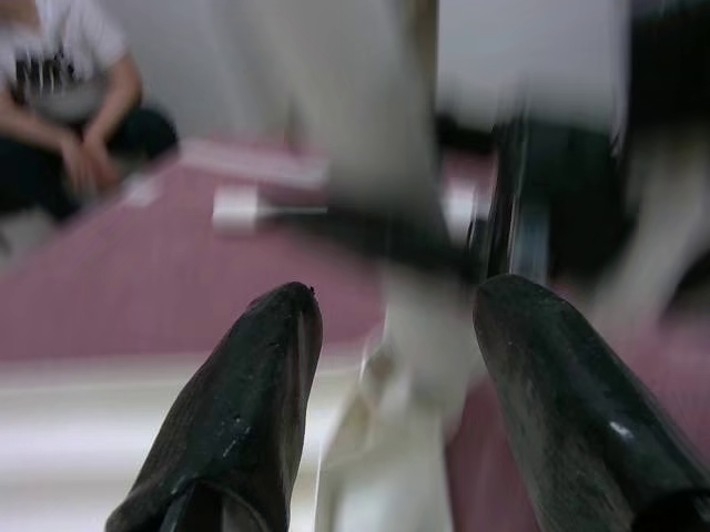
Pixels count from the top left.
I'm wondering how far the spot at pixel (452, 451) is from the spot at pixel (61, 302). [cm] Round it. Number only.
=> 37
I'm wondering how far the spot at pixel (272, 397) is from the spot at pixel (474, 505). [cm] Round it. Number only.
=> 21
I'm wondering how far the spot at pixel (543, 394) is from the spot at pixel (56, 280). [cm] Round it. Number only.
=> 50
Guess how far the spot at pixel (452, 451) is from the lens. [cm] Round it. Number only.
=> 25
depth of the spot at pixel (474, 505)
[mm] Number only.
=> 233
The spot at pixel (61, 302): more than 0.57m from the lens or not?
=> Nope
